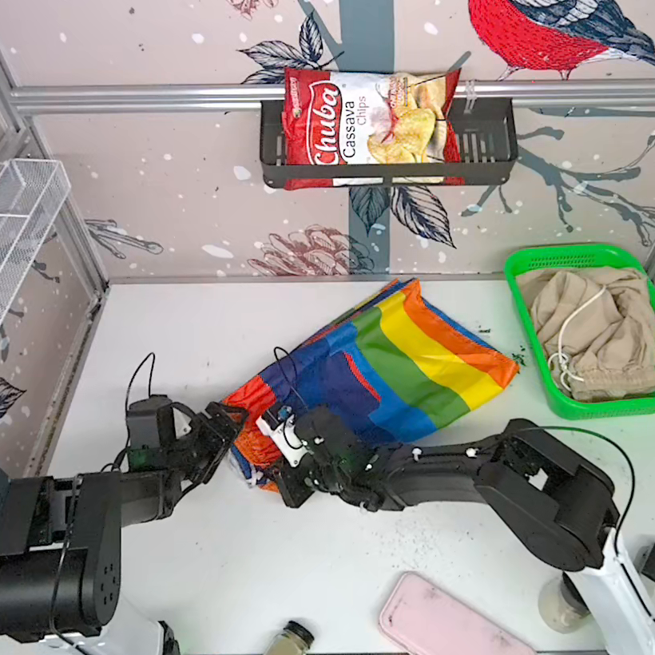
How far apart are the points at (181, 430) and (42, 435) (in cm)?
36.5
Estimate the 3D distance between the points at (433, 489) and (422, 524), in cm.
26.6
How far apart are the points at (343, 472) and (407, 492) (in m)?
0.104
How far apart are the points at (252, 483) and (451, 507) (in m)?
0.316
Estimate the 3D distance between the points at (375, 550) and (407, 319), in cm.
45.9
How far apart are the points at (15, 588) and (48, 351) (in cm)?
81.1
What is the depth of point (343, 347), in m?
1.064
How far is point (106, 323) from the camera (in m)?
1.199
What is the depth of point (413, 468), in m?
0.673
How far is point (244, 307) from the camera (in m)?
1.202
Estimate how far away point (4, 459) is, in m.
0.961
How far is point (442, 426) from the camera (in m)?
0.989
